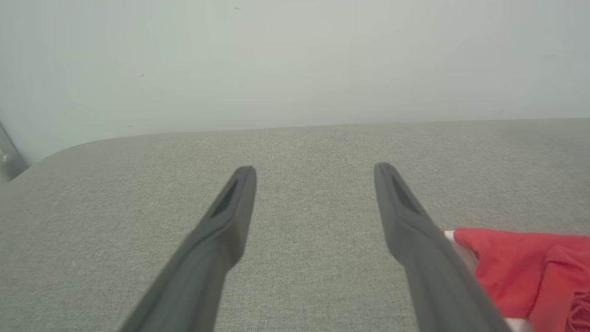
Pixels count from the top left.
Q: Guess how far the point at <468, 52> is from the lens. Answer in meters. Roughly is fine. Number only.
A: 0.57
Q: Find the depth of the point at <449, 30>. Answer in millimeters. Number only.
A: 543
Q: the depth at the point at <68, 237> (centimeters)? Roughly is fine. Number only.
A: 31
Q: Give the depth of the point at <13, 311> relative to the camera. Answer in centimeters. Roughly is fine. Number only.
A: 24
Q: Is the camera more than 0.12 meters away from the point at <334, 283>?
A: Yes
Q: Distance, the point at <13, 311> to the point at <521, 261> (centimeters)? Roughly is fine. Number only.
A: 39
